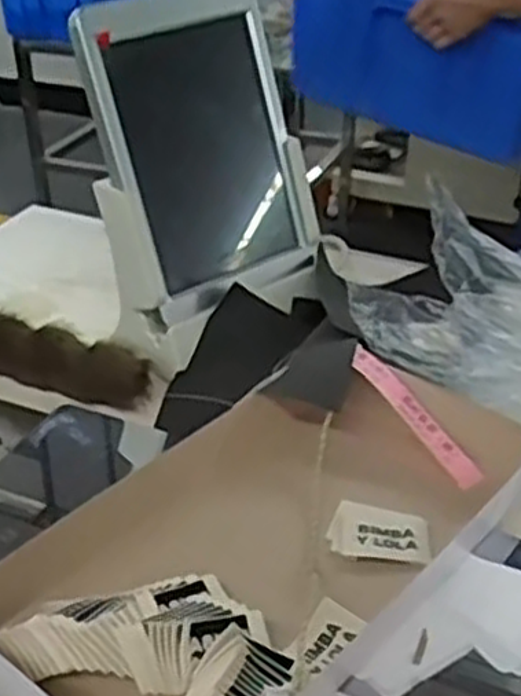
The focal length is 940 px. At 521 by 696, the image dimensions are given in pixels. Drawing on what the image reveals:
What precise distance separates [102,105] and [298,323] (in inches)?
8.07

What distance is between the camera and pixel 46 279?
2.683 feet

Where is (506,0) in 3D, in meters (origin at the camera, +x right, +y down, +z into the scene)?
(0.283, -0.396, 1.140)

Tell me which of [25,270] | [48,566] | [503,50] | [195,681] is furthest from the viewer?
[503,50]

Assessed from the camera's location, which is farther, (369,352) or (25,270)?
(25,270)

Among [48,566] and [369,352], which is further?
[369,352]

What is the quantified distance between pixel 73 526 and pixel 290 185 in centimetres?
33.0

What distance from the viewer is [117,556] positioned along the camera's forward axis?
1.557 feet

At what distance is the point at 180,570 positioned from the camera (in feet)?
1.58

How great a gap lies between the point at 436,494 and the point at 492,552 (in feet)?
0.18

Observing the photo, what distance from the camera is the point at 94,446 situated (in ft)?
1.85

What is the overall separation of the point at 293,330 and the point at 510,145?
2.246 ft

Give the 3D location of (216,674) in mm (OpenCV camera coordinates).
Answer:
(-20, 146, 407)

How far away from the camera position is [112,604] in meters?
0.44

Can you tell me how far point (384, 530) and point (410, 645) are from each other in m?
0.08

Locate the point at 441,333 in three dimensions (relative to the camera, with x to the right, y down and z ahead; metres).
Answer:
(0.119, -0.009, 0.622)

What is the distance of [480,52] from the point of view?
1.13 metres

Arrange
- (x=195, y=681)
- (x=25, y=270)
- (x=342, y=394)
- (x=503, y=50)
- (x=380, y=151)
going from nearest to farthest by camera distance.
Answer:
(x=195, y=681)
(x=342, y=394)
(x=25, y=270)
(x=503, y=50)
(x=380, y=151)

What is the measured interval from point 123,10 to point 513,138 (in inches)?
30.47

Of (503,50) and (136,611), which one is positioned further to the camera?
(503,50)

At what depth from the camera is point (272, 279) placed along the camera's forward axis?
2.294 feet

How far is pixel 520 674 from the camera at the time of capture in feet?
1.43

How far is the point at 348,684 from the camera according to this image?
0.43 m
